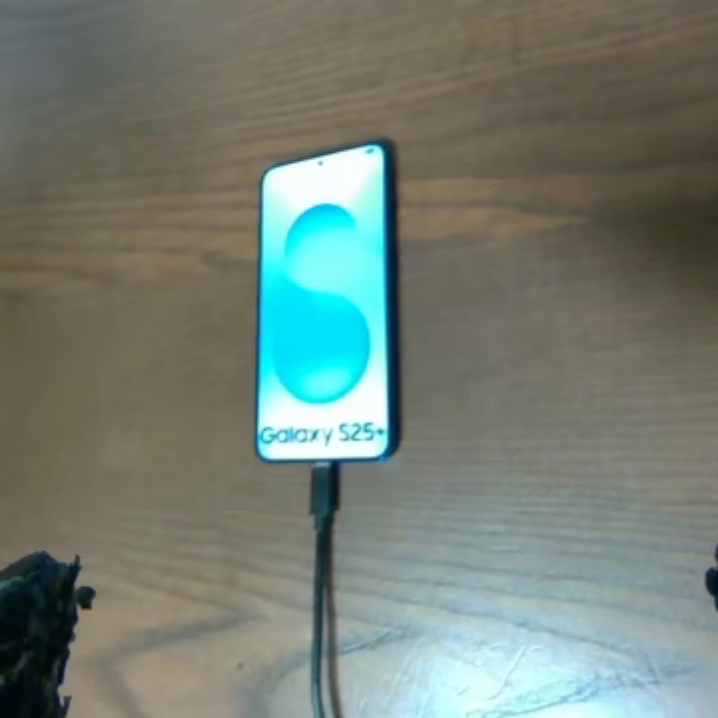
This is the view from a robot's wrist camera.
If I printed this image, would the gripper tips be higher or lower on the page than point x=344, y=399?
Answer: Lower.
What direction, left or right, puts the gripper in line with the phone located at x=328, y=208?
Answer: Left.
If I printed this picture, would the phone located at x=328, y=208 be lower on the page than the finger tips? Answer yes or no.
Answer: No.
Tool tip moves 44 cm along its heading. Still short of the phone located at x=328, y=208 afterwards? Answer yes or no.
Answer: No.
